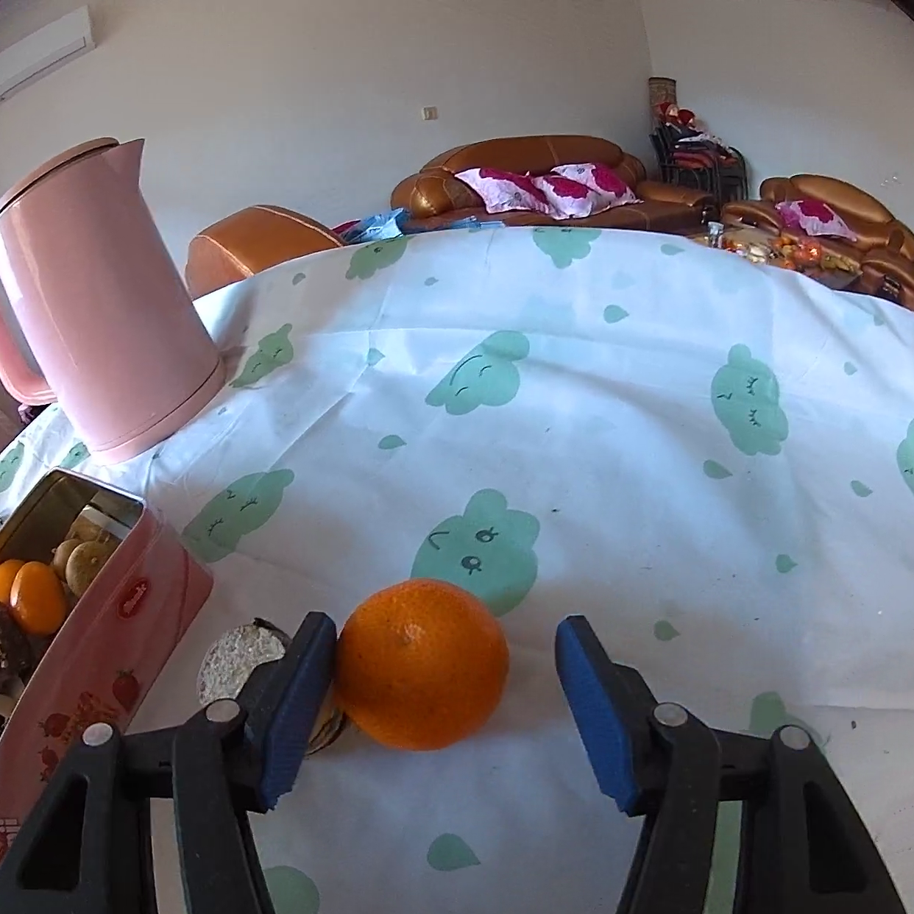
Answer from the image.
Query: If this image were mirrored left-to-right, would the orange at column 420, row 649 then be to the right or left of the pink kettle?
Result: Left.
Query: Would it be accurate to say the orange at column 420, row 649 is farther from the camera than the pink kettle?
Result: No.
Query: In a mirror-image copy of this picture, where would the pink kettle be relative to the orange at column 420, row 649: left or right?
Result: Right.
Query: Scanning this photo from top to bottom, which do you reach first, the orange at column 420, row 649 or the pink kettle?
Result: The pink kettle.
